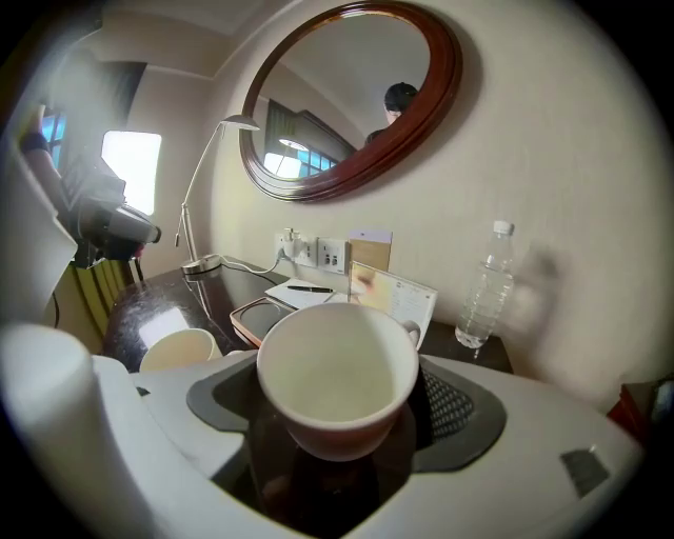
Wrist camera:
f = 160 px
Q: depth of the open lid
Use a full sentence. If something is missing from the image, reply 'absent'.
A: absent
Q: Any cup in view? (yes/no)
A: Yes.
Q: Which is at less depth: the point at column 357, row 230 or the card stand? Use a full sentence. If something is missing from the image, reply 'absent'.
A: Comparing the point at column 357, row 230 with the card stand, the nearer to the camera is the card stand.
